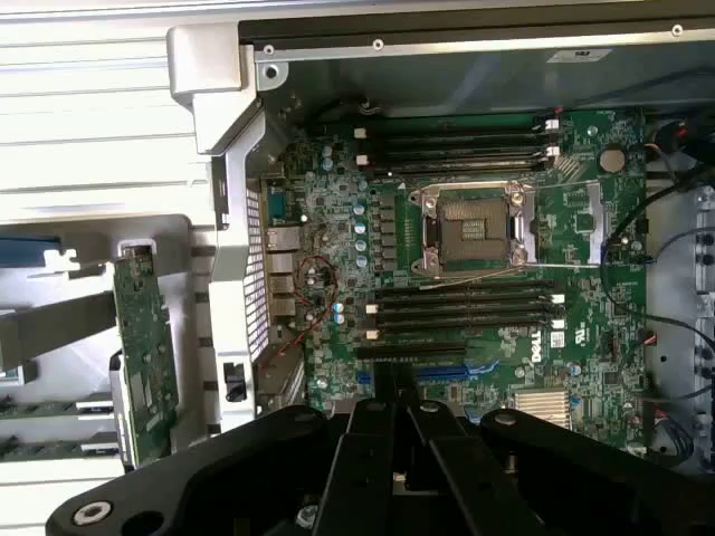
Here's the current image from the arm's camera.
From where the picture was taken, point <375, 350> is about 36.0 cm away.
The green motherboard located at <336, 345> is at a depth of 36.5 cm.
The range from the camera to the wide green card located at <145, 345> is 32.6 cm.
